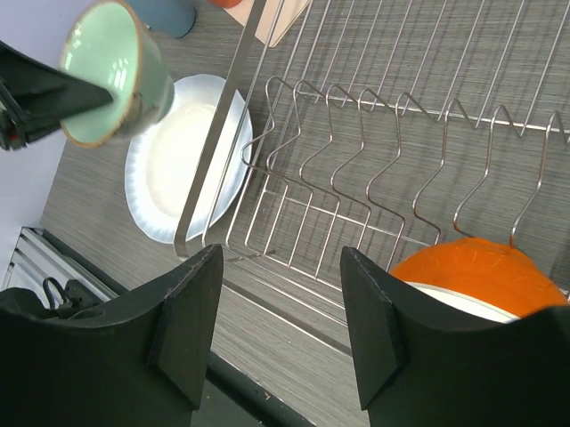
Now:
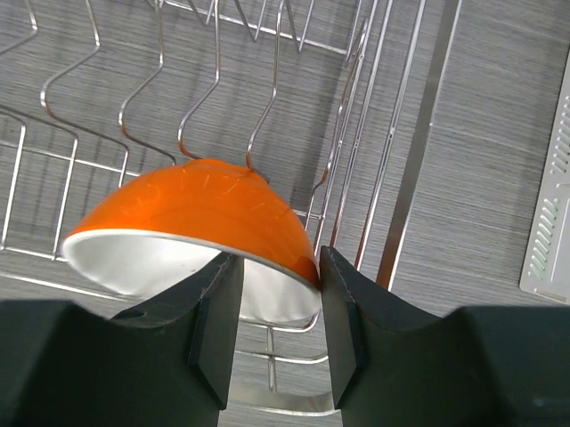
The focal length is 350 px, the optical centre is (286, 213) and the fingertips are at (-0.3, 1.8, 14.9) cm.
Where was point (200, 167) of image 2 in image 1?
[470, 245]
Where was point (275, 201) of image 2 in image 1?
[538, 276]
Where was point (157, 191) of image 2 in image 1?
[436, 262]
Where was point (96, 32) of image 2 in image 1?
[387, 136]
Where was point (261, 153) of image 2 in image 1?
[520, 230]
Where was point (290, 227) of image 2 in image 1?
[554, 300]
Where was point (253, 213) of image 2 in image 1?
[517, 284]
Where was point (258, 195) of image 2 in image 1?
[521, 269]
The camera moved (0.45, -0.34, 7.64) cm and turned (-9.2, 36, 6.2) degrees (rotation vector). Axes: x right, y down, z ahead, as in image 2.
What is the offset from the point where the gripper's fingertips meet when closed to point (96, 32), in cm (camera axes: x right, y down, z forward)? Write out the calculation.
Same point in image 1: (387, 136)
Lens distortion: too large to triangulate
Depth by eye ≈ 23.3 cm
Right of the camera ≈ -12.8 cm
Down from the camera ≈ -12.2 cm
From the fingertips = (right, down, depth) - fingertips = (-12.8, -12.2, 23.3) - (-0.3, 1.8, 14.9) = (-12.5, -14.0, 8.4) cm
Between the fingers? no
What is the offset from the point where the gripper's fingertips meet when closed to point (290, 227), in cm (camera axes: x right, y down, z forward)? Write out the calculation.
Same point in image 1: (554, 300)
Lens distortion: small, but there's too little parallax to triangulate reliably
Depth by eye ≈ 14.5 cm
Right of the camera = (x - centre x) * depth / focal length = (290 - 286) * 14.5 / 350 = 0.2 cm
Down from the camera = (y - centre y) * depth / focal length = (227 - 213) * 14.5 / 350 = 0.6 cm
From the fingertips = (right, down, depth) - fingertips = (0.2, 0.6, 14.5) - (-0.3, 1.8, 14.9) = (0.5, -1.2, -0.4) cm
Between the fingers? maybe
